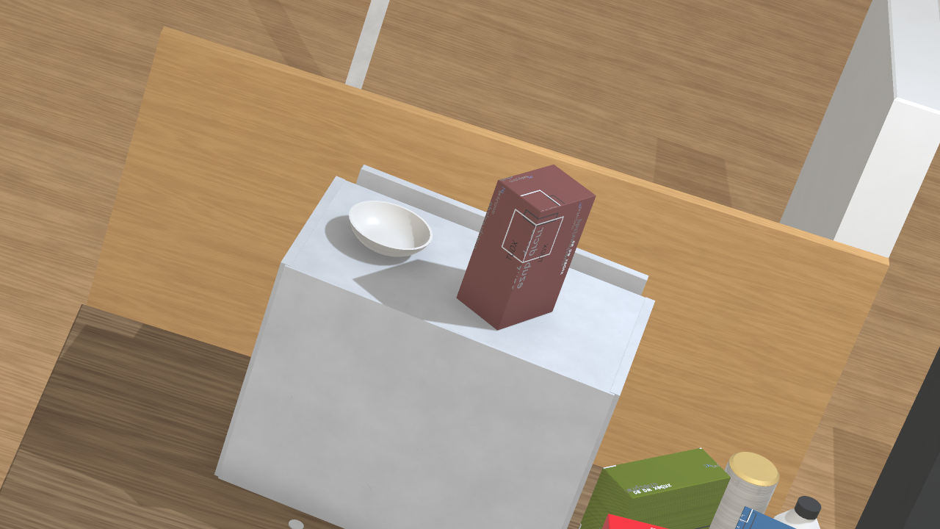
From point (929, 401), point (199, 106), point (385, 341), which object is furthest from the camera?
point (929, 401)

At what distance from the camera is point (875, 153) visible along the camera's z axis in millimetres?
4368

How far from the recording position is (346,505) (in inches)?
130.16

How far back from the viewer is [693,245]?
11.991ft

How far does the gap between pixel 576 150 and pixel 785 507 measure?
3.782 feet

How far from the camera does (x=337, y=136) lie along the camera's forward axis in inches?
142.91

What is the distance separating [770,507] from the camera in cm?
384.4

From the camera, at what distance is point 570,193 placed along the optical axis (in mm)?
3170

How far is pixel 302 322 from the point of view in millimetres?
3206

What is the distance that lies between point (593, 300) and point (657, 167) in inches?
99.75

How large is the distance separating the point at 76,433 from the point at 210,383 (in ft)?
0.742

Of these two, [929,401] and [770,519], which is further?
[929,401]

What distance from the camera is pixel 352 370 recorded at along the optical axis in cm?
322.0

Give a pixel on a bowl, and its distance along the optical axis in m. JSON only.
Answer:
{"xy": [389, 228], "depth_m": 3.305}

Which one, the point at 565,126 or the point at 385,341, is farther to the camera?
the point at 565,126

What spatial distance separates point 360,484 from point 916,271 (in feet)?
8.906

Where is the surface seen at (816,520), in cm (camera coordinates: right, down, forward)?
(42.1, 31.1, 341.5)

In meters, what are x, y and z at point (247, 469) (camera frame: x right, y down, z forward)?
(-0.262, 0.242, 3.316)
